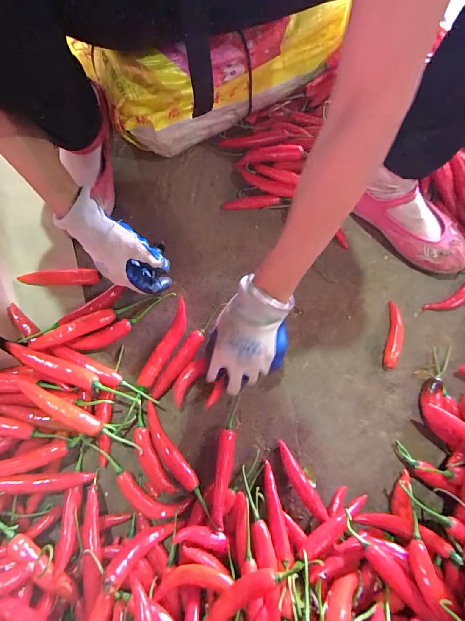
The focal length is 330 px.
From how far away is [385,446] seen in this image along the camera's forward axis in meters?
0.462

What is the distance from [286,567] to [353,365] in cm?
25.6

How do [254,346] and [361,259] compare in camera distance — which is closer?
[254,346]

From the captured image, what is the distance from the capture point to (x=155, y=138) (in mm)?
475

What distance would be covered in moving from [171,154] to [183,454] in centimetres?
45.1

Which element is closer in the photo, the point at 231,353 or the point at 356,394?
the point at 231,353

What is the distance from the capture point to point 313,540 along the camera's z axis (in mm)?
398

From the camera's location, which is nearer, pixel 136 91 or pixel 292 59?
pixel 136 91

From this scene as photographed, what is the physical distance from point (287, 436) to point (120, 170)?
484mm

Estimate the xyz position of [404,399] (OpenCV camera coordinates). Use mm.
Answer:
(242, 124, 474)

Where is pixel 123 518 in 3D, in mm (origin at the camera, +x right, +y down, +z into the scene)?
(-140, 264, 430)

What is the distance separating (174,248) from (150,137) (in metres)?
0.168

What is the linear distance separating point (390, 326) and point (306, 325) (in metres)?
0.121

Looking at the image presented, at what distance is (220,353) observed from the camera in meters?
0.394

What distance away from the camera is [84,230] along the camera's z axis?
367mm

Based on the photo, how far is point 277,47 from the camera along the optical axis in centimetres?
45.4

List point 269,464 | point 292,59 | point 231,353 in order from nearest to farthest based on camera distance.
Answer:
point 231,353 → point 269,464 → point 292,59

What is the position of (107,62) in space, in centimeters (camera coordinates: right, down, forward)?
(-16.7, -33.1, 41.5)

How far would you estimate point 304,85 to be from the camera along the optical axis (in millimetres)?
524

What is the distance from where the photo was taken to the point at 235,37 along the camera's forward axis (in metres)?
0.439

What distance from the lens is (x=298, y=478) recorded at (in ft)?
1.426

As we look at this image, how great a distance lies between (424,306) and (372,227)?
5.63 inches

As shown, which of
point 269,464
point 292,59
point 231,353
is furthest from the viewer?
point 292,59
